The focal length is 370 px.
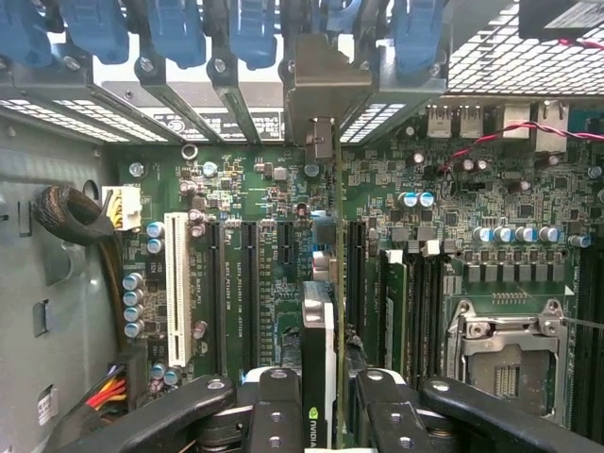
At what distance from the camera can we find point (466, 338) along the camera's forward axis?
222 mm

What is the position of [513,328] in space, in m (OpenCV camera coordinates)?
(0.129, 0.059, 0.223)

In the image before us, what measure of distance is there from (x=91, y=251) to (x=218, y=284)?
0.228ft

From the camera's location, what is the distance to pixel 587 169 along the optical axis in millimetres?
221

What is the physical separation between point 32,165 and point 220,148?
9.1cm

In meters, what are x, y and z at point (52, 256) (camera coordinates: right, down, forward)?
(-0.110, 0.011, 0.163)

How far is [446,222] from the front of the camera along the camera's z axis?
0.220m

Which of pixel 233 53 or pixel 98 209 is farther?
pixel 98 209

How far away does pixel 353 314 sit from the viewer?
219 millimetres

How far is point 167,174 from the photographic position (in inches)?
8.36

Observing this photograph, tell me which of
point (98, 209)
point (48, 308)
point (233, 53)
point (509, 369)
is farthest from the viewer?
point (509, 369)

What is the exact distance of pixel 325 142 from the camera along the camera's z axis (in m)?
0.147

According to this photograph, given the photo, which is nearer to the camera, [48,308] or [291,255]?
[48,308]

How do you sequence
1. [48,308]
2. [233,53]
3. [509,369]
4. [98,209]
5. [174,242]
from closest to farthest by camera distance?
[233,53], [48,308], [98,209], [174,242], [509,369]

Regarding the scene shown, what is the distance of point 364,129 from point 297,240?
0.256 feet

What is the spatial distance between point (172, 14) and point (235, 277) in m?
0.152

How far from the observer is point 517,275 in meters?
0.220

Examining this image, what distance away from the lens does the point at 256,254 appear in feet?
0.702

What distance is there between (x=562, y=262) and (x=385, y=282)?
0.113m

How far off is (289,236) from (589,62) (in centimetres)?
15.3

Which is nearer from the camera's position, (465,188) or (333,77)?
(333,77)

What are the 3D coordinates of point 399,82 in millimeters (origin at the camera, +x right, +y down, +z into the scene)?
(28, -43, 107)

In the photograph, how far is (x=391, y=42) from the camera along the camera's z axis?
0.102m
